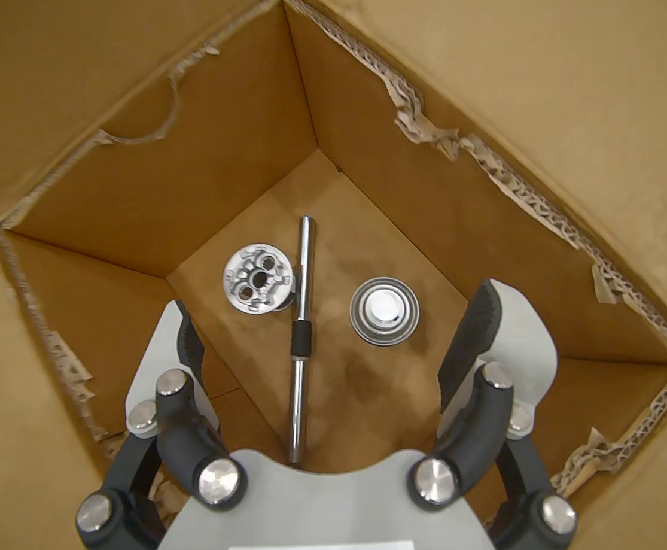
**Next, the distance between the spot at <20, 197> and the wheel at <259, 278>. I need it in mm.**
Around 158 millimeters

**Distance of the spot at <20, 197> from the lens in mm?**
Around 167 millimeters

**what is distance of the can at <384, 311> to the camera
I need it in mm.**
Around 266 millimeters

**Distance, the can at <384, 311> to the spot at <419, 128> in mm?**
Around 163 millimeters

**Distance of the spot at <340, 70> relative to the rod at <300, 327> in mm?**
Around 201 millimeters

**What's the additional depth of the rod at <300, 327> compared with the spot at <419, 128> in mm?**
Around 118 millimeters

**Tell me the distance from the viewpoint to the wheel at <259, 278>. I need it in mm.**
Around 244 millimeters

